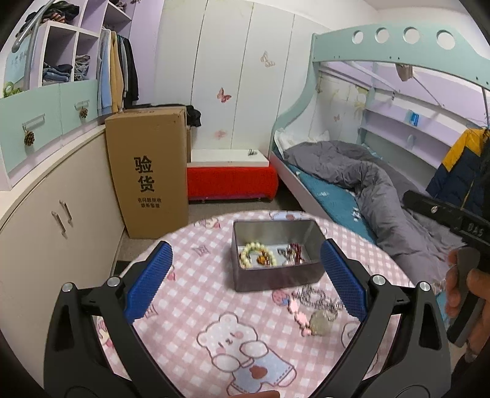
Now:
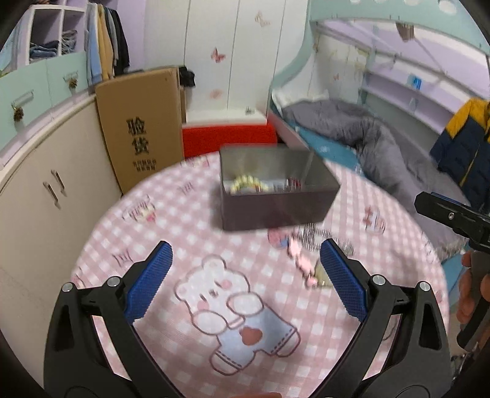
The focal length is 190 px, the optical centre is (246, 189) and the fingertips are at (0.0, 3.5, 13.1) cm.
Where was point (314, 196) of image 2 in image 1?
[311, 265]
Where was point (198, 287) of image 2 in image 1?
[216, 337]
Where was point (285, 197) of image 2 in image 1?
[288, 268]
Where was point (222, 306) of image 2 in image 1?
[236, 351]
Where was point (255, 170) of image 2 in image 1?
[262, 236]
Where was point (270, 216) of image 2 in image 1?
[274, 279]
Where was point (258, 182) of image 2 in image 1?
[264, 247]
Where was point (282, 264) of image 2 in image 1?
[283, 318]
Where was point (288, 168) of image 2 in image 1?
[291, 234]
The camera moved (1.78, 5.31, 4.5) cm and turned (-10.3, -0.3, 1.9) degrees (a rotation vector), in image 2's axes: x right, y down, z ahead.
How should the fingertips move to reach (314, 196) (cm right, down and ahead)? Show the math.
Match in image 1: (311, 265)
Lens distortion: too large to triangulate
Estimated depth ≈ 21.0 cm
Right of the camera ≈ 7.9 cm
Down from the camera ≈ 0.8 cm
From the fingertips = (right, down, depth) − fingertips = (7.9, 0.8, 21.0) − (0.0, 3.5, 13.1) = (7.9, -2.7, 7.9) cm
Between the fingers? no
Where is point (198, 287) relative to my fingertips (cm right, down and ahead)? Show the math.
Match in image 1: (216, 337)
Lens distortion: large, but it mostly cancels out here
Without the rotation = (216, 337) rotated by (10.3, 0.3, -1.9) degrees = (224, 289)
Disparity in x = 224 − 198 = 26 px
Pixels from centre = 224 − 246 = -22 px
Depth = (focal length × move right − pixels from centre × move ahead) / disparity = (190 × 1.78 − (-22) × 4.5) / 26 = (338.2 − (-99)) / 26 = 437.2 / 26 = 16.8 cm
Right of the camera ≈ -4.8 cm
Down from the camera ≈ 10.0 cm
From the fingertips = (right, down, depth) − fingertips = (-4.8, 10.0, 16.8) − (0.0, 3.5, 13.1) = (-4.8, 6.5, 3.7) cm
Between the fingers? no
